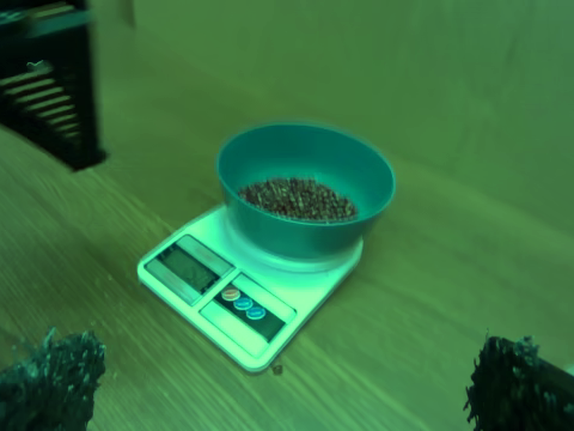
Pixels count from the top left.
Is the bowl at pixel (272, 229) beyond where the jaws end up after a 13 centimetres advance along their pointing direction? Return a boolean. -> true
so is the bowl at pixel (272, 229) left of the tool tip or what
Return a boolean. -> true
